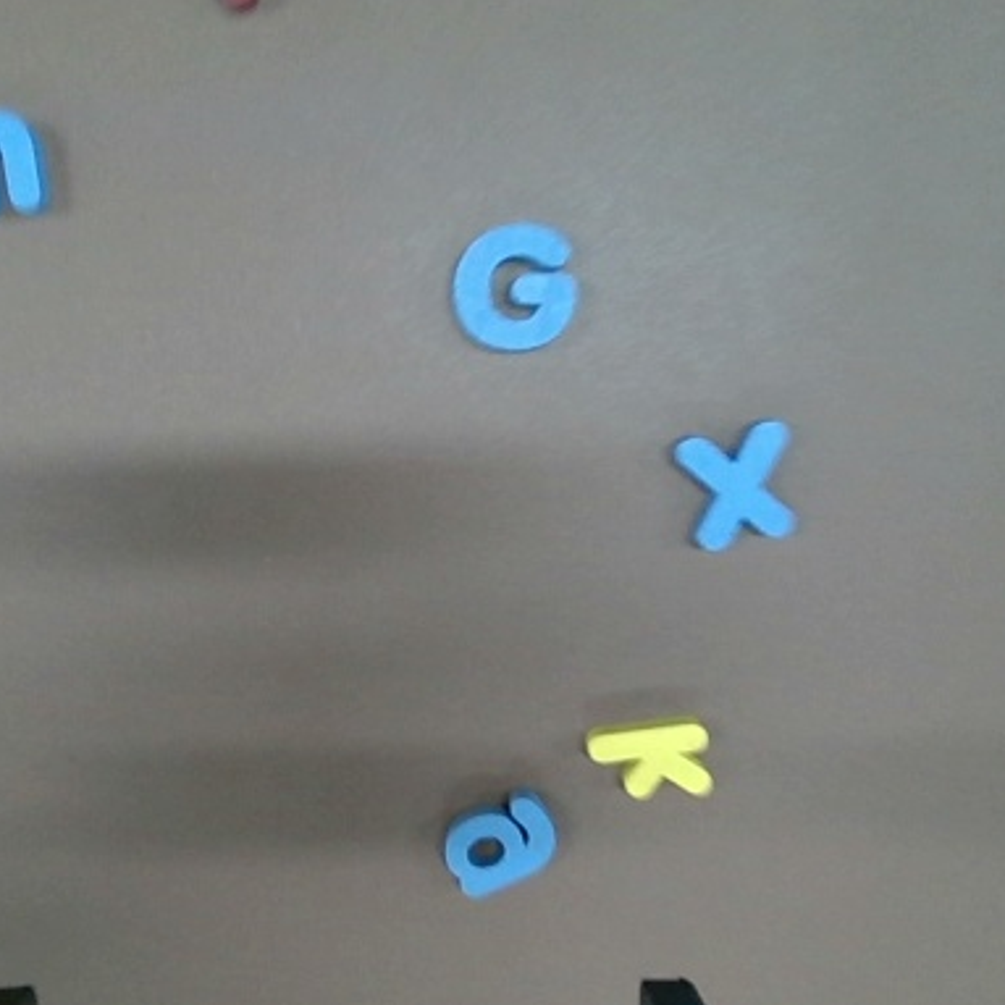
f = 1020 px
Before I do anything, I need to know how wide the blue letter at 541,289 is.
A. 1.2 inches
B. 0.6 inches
A. 1.2 inches
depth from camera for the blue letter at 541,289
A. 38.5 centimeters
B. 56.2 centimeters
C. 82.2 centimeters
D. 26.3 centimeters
D. 26.3 centimeters
